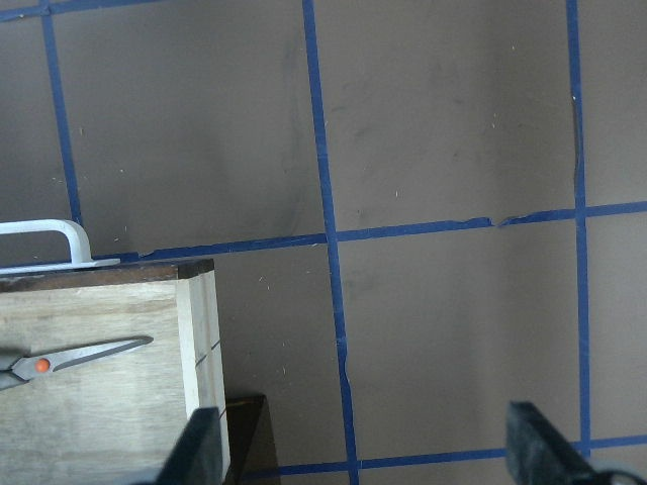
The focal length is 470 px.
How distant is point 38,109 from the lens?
443 mm

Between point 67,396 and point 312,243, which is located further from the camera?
point 312,243

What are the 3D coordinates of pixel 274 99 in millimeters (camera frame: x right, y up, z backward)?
(-47, 135, -437)

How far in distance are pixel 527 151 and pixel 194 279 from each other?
32.4 cm

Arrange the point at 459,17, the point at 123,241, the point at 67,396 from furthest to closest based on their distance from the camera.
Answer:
the point at 123,241 > the point at 459,17 > the point at 67,396

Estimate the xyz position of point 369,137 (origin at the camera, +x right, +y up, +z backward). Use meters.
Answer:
(0.042, 0.100, -0.440)

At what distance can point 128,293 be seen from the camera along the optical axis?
0.346 meters

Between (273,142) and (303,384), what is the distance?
0.792 ft

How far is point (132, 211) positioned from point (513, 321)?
38.7 cm

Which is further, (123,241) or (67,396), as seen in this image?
(123,241)

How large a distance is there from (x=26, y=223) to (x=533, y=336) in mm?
444

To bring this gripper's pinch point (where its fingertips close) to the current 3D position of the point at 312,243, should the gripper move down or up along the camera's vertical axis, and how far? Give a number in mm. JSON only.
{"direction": "up", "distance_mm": 59}

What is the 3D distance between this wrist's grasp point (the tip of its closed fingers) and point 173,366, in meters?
0.228

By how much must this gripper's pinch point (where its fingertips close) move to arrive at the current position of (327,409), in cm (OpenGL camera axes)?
(-1.0, -11.1, -31.8)

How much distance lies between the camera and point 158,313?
1.140 ft

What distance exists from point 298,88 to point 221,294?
0.693ft

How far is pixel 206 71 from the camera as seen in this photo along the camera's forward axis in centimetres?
43.5

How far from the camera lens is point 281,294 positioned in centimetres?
46.3

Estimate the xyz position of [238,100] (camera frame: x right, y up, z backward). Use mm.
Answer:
(-81, 134, -438)

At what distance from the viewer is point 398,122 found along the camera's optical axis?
1.437 ft

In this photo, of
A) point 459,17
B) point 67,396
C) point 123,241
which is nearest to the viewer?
point 67,396

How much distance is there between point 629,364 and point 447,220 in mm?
235

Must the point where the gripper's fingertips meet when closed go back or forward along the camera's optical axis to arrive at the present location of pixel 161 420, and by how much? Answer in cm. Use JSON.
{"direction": "forward", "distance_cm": 19.0}

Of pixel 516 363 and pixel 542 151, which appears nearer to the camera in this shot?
pixel 542 151

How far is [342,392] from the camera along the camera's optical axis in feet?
1.560

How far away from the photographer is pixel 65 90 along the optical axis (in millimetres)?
440

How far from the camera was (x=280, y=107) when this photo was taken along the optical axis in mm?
438
